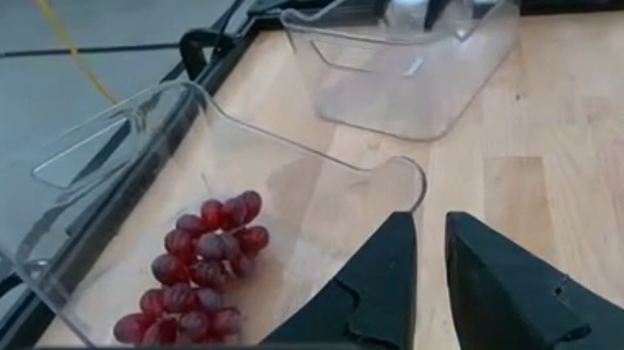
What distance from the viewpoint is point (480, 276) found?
7.9cm

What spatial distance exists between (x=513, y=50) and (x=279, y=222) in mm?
338

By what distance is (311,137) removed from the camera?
0.521 m

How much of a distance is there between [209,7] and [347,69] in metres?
3.105

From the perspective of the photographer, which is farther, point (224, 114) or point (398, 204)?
point (224, 114)

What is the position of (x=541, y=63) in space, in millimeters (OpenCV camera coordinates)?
(247, -120, 543)

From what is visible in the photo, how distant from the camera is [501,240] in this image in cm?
8.8

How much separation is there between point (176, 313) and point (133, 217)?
17.5 cm

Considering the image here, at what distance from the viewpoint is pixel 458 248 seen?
9.1cm

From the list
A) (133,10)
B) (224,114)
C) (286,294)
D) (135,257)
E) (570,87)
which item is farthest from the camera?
(133,10)

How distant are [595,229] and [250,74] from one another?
1.401ft

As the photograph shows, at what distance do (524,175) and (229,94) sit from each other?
34.6 centimetres

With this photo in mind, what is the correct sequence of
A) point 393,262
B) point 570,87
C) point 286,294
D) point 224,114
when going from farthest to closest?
1. point 224,114
2. point 570,87
3. point 286,294
4. point 393,262

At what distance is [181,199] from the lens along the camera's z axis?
487mm

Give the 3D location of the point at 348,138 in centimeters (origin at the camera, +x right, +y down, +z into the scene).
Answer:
(3.6, -3.5, 50.6)

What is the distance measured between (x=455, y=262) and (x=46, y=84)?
3.222 m

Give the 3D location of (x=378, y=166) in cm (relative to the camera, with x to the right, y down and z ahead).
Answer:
(5.9, -0.7, 46.4)

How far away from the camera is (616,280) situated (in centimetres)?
32.6

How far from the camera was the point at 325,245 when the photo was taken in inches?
15.98

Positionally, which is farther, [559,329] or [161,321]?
[161,321]

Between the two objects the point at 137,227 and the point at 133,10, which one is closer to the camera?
the point at 137,227

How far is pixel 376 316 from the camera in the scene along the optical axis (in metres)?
0.065

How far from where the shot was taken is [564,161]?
0.419 metres
